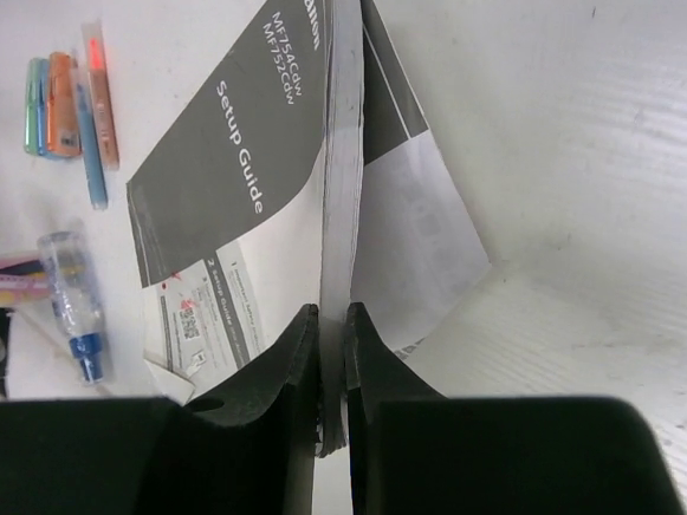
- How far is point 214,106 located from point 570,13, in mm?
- 171 millimetres or so.
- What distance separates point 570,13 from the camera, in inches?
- Maybe 7.7 inches.
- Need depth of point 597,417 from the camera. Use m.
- 0.033 metres.
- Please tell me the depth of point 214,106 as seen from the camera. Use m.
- The depth is 0.238 metres.
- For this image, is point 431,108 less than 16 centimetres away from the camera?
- No.
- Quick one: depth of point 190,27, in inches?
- 12.6 inches.
